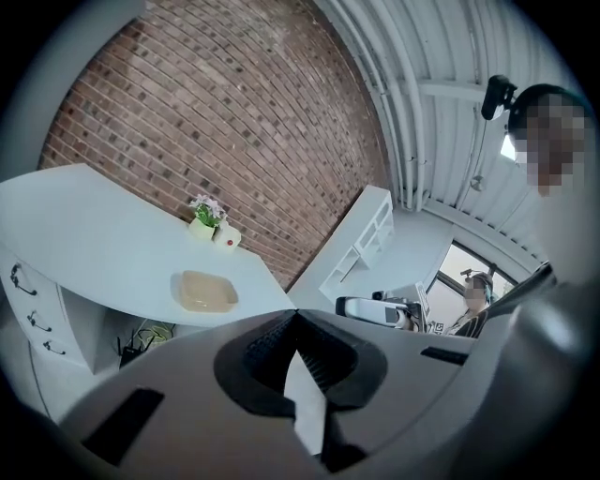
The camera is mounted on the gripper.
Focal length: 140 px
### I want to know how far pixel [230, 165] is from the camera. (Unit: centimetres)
Around 65.6 centimetres.

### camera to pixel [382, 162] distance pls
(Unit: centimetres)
Close to 143.1 centimetres.

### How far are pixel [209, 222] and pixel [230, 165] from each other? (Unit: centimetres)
My estimate is 32.5 centimetres.

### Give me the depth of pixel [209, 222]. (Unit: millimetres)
Roughly 603 millimetres.

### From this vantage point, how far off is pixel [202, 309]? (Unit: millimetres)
Maybe 293 millimetres.

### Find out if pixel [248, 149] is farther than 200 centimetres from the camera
No.

